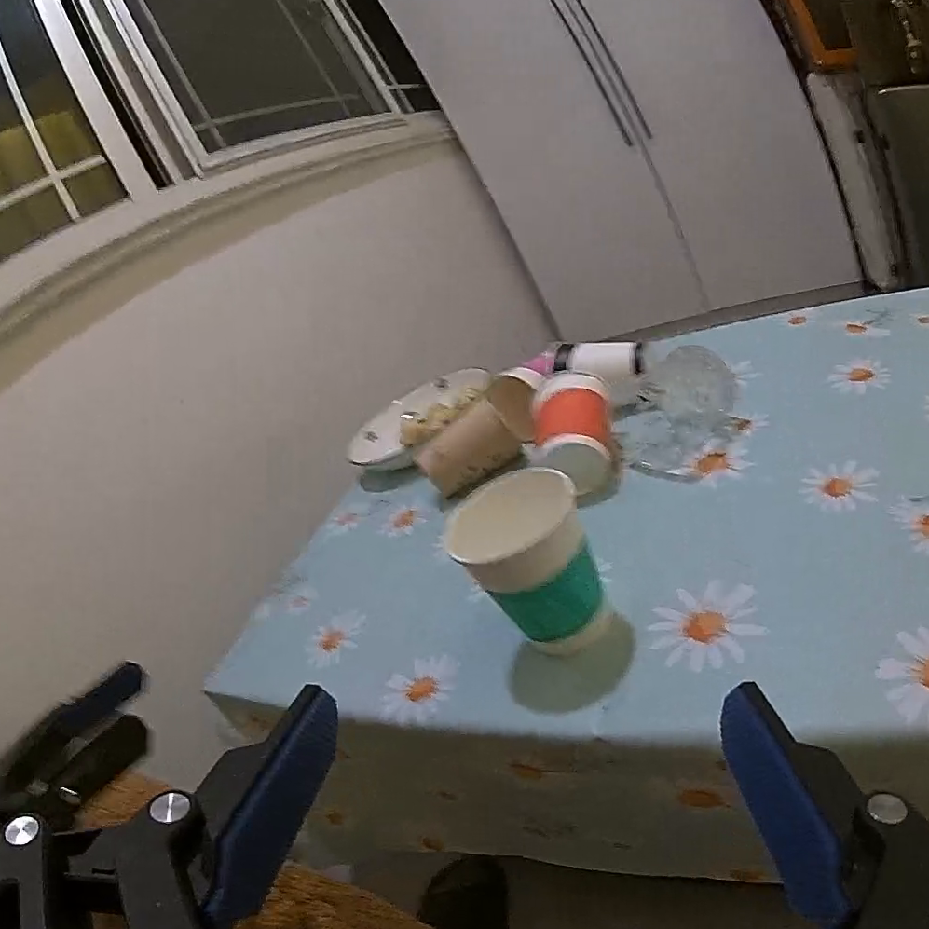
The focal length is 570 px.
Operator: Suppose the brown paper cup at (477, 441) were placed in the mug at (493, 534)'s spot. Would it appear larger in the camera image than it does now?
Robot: Yes.
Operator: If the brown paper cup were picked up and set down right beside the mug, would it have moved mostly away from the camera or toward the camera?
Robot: Toward the camera.
